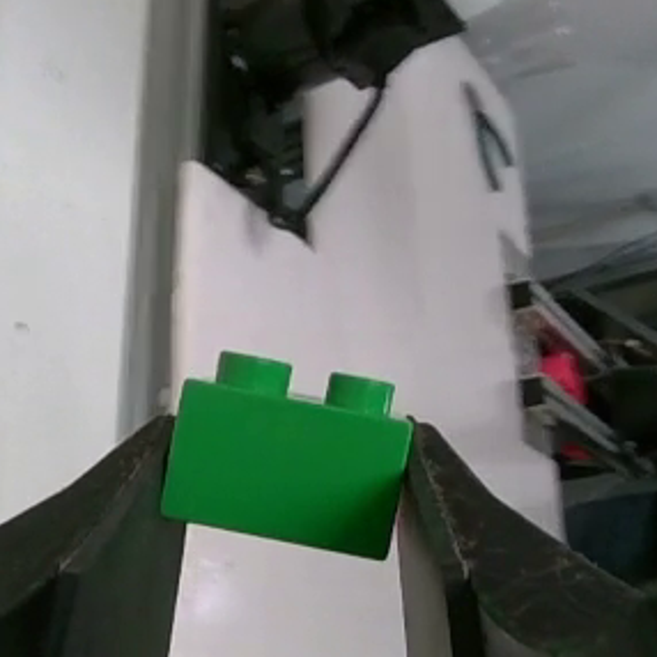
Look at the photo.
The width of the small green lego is 2 cm.
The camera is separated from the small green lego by 12 cm.
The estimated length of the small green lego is 3 cm.
